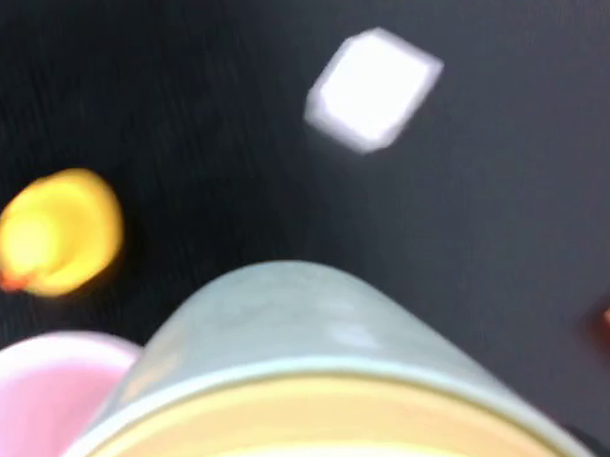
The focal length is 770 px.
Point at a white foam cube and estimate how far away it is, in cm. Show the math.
Pixel: (378, 78)
Opposite edges: (338, 139), (402, 41)
Span in the image = √((402 − 338)² + (139 − 41)²) = 117 px
Real span ≈ 6.1 cm
Depth = focal length × real span / span in the image = 770 × 6.1 / 117 = 40.1 cm
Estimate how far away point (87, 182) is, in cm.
37.0
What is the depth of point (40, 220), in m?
0.350
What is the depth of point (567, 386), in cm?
34.8
